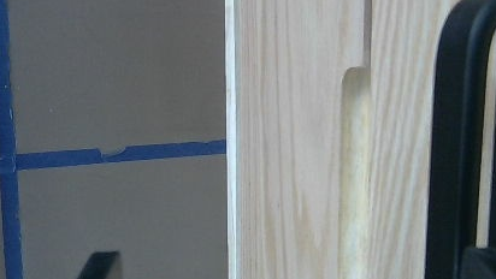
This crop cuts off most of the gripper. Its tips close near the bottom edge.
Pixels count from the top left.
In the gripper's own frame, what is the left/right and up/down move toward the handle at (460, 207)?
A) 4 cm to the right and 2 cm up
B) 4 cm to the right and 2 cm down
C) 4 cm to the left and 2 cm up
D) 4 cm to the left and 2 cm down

A) 4 cm to the right and 2 cm up

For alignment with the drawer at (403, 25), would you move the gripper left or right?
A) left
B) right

B) right

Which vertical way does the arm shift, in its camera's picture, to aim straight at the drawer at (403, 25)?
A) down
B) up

B) up

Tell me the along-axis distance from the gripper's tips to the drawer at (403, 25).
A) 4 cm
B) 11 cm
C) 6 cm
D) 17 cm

C) 6 cm

